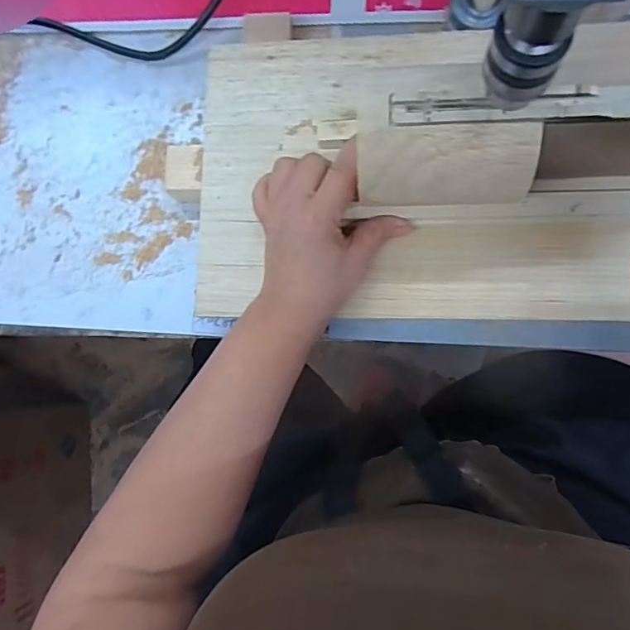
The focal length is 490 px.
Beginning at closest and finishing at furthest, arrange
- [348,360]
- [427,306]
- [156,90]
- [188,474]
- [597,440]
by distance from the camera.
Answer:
[188,474], [427,306], [597,440], [156,90], [348,360]

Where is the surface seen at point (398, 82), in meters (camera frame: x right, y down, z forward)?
(0.047, -0.128, 0.269)

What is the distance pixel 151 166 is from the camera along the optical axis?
41.6 cm

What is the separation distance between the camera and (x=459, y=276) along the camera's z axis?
1.097 feet

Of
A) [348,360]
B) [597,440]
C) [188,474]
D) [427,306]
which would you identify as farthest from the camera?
[348,360]

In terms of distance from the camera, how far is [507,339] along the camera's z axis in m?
0.356

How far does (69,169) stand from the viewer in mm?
431

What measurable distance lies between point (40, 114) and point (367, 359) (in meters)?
0.738

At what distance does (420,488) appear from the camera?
32.7 cm

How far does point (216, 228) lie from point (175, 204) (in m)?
0.063

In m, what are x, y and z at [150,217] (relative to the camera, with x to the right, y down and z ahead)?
(-0.134, -0.080, 0.410)

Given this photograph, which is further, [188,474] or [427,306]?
[427,306]

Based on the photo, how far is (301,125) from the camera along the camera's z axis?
0.365 m

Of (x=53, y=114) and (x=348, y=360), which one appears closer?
(x=53, y=114)

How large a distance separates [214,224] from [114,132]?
142 millimetres

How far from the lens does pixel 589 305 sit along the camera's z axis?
1.021 feet

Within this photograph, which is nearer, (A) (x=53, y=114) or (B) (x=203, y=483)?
(B) (x=203, y=483)

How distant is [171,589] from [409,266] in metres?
0.244

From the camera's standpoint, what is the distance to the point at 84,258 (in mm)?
415

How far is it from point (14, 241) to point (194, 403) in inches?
9.96

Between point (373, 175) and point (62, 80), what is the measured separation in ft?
1.077

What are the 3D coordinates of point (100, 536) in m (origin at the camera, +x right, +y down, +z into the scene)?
(-0.115, 0.121, 0.266)

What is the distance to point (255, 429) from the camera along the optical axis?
293mm
